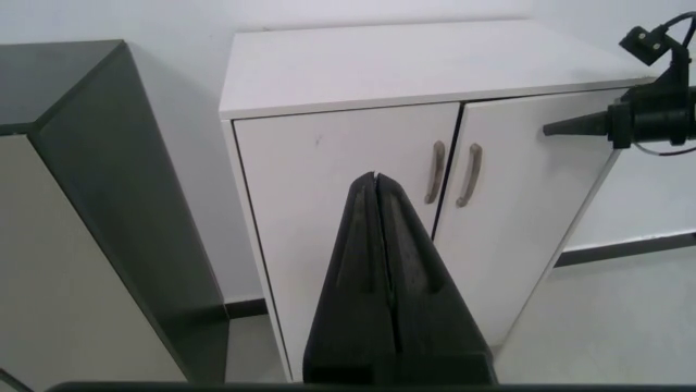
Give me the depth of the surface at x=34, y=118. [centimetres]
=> About 33.1 centimetres.
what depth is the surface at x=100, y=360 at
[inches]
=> 22.6 inches from the camera.
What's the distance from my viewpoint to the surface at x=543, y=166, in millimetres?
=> Roughly 517 millimetres from the viewpoint.
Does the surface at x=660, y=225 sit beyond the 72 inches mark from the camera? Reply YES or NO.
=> NO
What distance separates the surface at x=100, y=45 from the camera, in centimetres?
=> Close to 52.0 centimetres.
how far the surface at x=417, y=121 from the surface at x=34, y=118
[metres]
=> Roughly 0.389 metres in a straight line.
